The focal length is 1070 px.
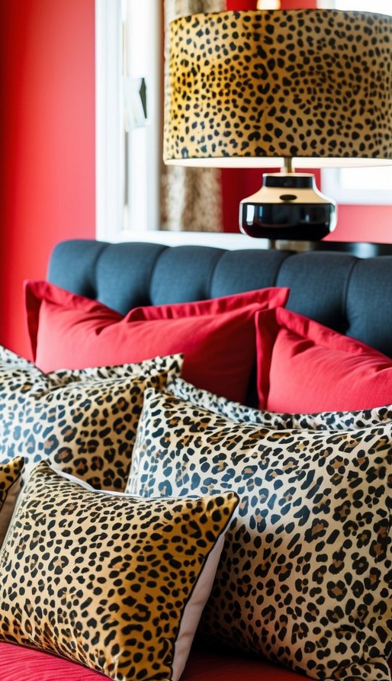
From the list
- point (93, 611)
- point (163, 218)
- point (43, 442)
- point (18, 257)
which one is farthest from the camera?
point (18, 257)

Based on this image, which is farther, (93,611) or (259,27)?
(259,27)

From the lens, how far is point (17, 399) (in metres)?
1.92

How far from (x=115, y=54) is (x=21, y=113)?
0.55 meters

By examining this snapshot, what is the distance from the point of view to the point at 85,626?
4.75 feet

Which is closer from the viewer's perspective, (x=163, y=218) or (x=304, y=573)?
(x=304, y=573)

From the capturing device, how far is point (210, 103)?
2129 mm

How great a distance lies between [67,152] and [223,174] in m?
0.78

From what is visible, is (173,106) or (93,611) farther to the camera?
(173,106)

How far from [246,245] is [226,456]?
4.24 ft

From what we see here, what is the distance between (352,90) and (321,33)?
5.0 inches

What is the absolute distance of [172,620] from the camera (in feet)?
4.73

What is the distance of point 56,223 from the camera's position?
347cm

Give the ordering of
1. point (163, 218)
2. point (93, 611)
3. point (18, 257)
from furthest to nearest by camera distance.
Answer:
point (18, 257) > point (163, 218) > point (93, 611)

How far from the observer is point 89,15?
10.6 ft

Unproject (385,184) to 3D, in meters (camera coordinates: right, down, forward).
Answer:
(0.44, -0.36, 2.45)

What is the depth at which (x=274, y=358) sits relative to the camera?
1.92m

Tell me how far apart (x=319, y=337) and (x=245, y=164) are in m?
0.78

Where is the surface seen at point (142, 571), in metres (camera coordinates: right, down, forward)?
(-0.07, 0.31, 1.44)

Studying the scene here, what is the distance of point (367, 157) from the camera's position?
6.97 ft

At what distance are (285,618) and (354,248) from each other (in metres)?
1.19

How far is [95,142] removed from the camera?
3.26 m

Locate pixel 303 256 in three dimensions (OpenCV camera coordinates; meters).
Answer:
(0.22, -0.17, 2.20)
